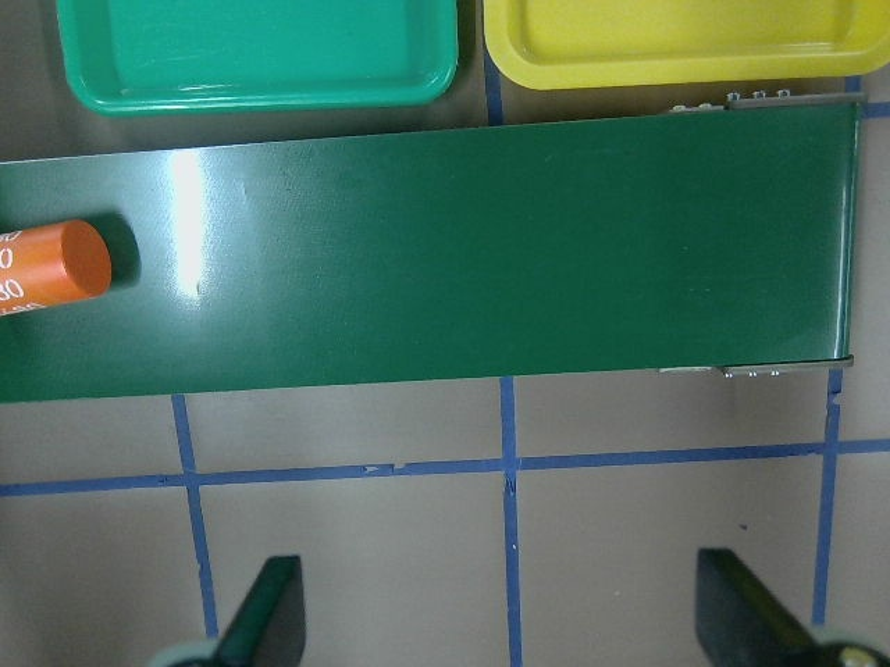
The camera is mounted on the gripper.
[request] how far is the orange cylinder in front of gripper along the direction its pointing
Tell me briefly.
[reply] About 21.1 centimetres along the axis.
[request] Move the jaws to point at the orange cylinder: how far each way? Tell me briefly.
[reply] Adjust 23.5 centimetres left and 7.8 centimetres up.
